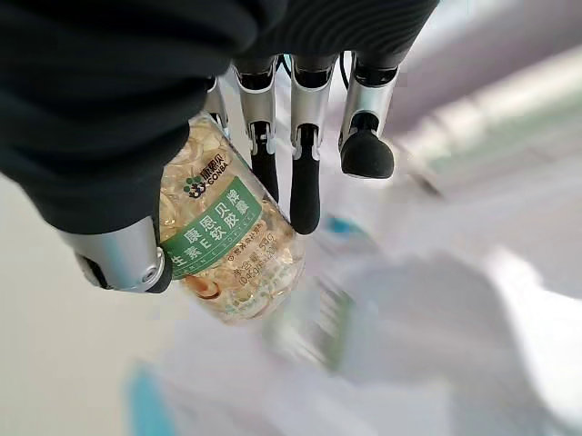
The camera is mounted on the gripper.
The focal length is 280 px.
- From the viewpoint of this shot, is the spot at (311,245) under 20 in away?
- Yes
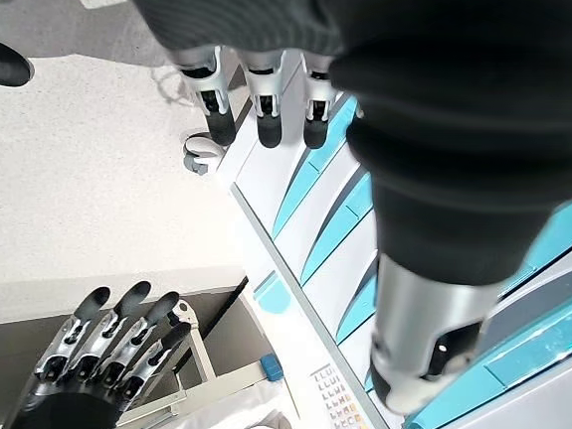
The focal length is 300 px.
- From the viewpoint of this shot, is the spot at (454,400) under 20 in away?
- Yes
